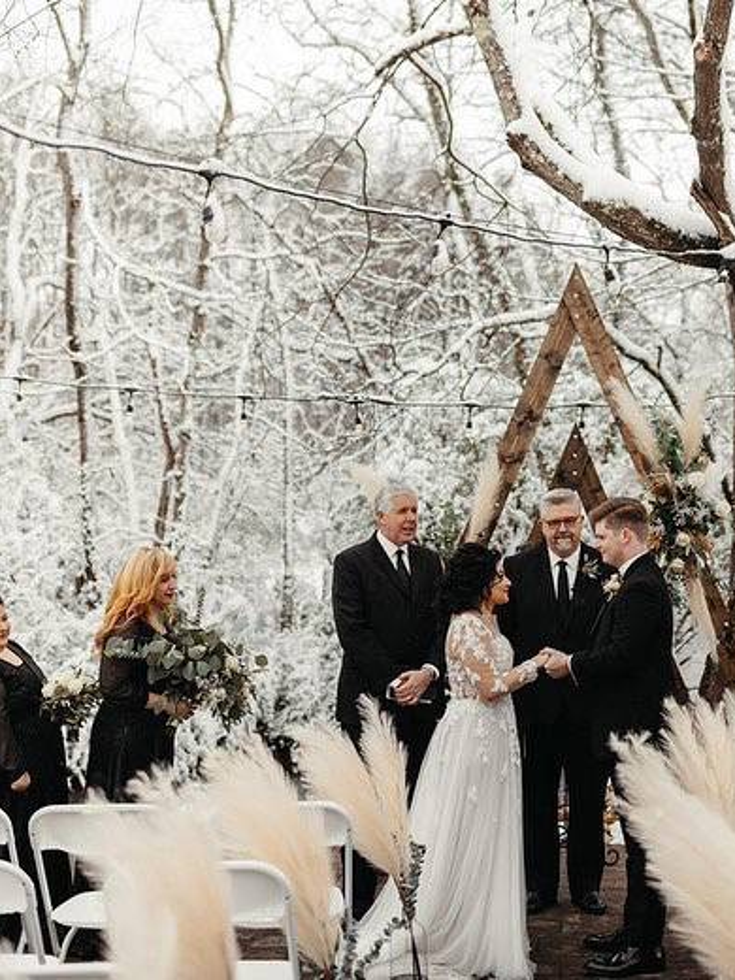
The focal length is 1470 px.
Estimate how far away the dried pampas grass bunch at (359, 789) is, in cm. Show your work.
Endpoints: (323, 721), (399, 881)
Actual span ≈ 32.0 cm
Span in the image = √((399 - 323)² + (881 - 721)²) = 177 px
Depth = focal length × actual span / span in the image = 1470 × 32.0 / 177 = 265.8 cm
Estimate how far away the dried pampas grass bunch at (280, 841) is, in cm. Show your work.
Endpoints: (208, 754), (339, 948)
Actual span ≈ 33.8 cm
Span in the image = √((339 - 208)² + (948 - 754)²) = 234 px
Depth = focal length × actual span / span in the image = 1470 × 33.8 / 234 = 212.3 cm
